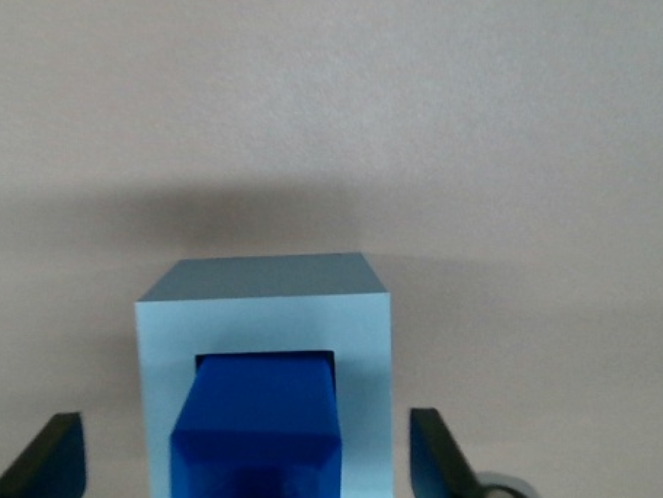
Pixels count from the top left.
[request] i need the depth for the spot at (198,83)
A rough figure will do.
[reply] Around 10 inches
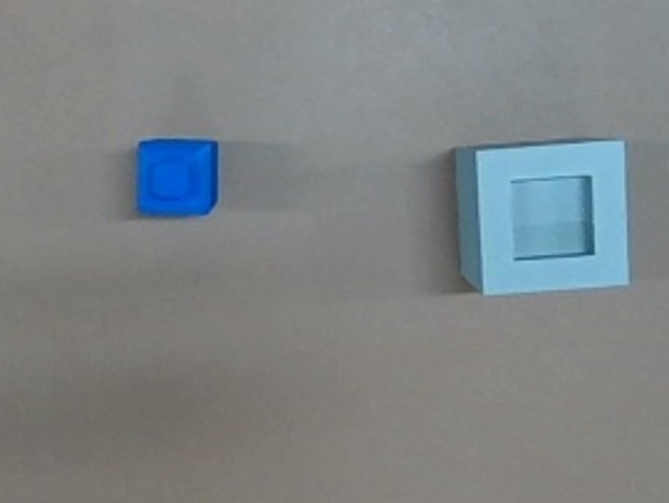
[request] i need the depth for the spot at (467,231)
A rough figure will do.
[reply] Around 25 inches
